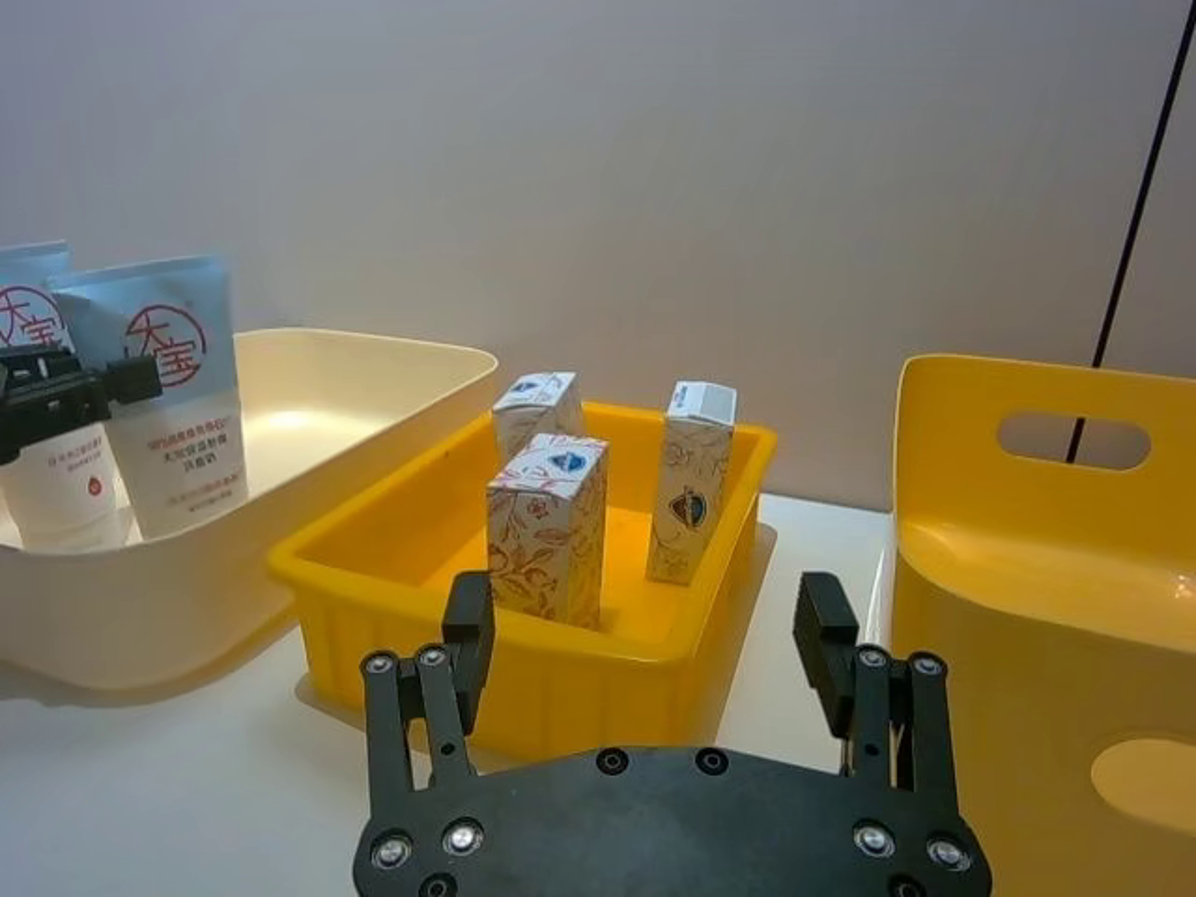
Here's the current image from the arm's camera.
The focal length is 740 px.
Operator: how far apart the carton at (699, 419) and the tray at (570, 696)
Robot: 16.0cm.
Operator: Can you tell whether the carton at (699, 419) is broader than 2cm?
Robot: Yep.
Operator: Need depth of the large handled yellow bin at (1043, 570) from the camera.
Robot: 44.0cm.
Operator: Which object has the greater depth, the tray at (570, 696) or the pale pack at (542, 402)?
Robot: The pale pack.
